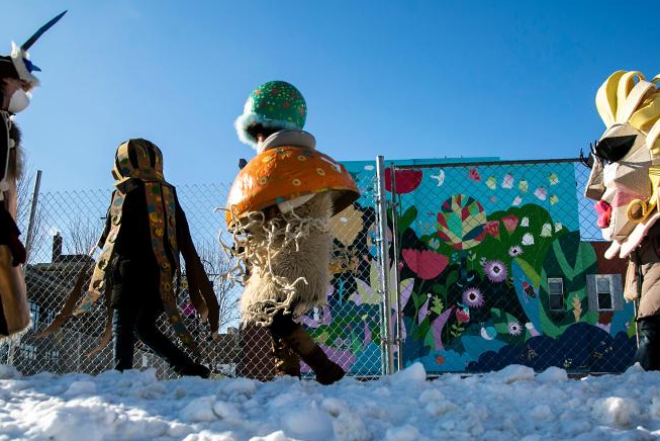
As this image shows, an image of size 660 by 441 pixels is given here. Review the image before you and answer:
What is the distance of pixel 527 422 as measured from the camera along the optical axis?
2.13 m

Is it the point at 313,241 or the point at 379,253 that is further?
the point at 379,253

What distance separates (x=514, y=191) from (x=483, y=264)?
73 cm

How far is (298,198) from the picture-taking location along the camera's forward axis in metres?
3.25

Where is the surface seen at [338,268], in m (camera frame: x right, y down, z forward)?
(0.04, 0.28, 3.69)

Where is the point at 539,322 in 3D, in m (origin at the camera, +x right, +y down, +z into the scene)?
(1.93, 0.94, 5.97)

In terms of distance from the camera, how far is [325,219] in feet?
11.1

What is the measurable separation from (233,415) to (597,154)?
3262 mm

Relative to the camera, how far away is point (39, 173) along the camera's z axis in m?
5.55

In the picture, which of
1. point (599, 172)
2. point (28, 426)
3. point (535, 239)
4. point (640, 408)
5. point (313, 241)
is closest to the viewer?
point (28, 426)

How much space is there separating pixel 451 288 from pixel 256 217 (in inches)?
120

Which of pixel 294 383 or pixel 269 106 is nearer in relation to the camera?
pixel 294 383

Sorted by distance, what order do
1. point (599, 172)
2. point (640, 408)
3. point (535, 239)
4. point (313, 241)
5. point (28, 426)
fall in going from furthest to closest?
point (535, 239) > point (599, 172) > point (313, 241) > point (640, 408) > point (28, 426)

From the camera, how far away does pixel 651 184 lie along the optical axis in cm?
400

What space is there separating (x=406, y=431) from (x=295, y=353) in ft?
4.79

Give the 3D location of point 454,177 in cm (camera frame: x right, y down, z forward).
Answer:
(111, -39, 575)

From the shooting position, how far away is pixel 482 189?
5781mm

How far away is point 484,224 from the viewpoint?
593cm

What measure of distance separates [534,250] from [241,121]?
11.3 ft

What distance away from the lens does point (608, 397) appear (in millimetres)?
2293

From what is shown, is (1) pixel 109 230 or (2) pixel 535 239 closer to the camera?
(1) pixel 109 230

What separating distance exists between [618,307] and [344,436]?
17.9 feet

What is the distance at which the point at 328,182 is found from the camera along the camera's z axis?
330 centimetres
